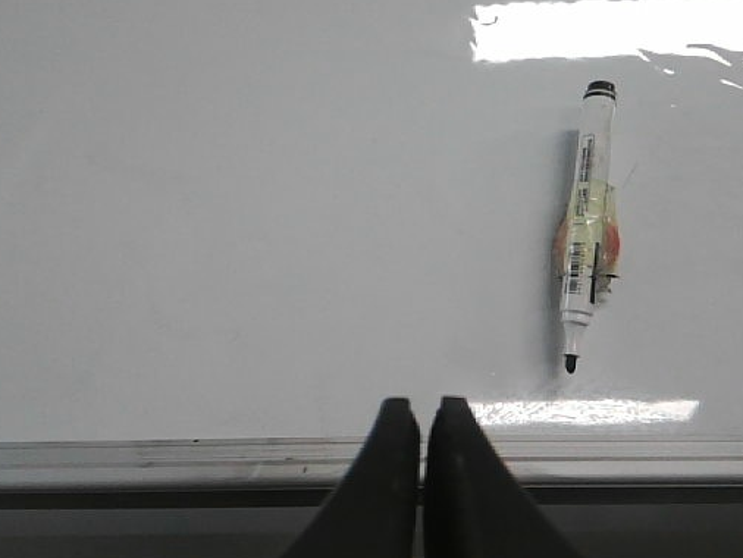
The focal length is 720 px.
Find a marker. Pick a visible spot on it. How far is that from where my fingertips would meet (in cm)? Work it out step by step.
Where the fingertips would meet: pixel (422, 449), depth ≈ 11.6 cm
Marker: pixel (589, 206), depth ≈ 32.7 cm
Forward = object depth - fingertip depth = 32.7 - 11.6 = 21.1 cm
Right of the fingertips ≈ 7.5 cm
Down from the fingertips ≈ -5.0 cm
Distance = √(forward² + right² + down²) = √(21.1² + 7.5² + (-5.0)²) = 22.9 cm
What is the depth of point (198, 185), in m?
0.354
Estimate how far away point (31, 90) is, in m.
0.367
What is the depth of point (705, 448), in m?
0.322
